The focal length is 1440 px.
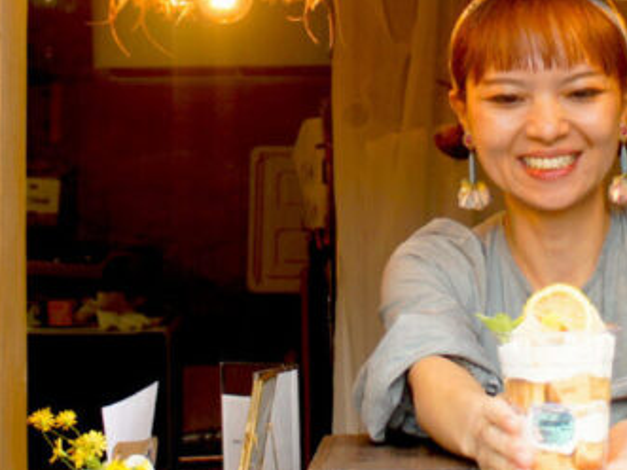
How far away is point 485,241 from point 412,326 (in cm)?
45

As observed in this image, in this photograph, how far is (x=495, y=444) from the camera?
7.00ft

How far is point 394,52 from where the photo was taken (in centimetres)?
526

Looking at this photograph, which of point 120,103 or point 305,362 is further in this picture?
point 120,103

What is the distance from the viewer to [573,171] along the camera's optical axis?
9.13 feet

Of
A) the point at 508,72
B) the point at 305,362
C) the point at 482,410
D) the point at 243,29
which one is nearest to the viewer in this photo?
the point at 482,410

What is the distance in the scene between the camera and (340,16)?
17.6 ft

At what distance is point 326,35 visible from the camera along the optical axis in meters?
8.95

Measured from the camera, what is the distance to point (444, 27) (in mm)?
5135

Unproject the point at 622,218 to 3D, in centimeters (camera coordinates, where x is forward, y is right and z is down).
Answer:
(292, 63, -3)

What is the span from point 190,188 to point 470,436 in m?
7.53

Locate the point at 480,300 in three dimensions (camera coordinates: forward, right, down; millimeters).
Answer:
(2824, 325, 129)

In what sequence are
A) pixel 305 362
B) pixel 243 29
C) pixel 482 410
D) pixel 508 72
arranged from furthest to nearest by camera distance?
pixel 243 29, pixel 305 362, pixel 508 72, pixel 482 410

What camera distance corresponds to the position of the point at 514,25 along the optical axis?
9.09 feet

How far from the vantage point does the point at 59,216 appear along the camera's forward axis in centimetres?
950

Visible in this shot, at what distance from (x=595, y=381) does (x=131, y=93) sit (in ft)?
26.7

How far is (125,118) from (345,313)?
16.4ft

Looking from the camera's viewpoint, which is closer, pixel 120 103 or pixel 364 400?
pixel 364 400

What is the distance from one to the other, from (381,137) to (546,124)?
8.15ft

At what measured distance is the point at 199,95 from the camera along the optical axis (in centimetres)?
976

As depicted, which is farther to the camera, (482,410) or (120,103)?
(120,103)

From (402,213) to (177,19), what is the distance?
1.22m

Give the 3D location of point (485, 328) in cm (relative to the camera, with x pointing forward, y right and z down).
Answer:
(279, 33, 18)
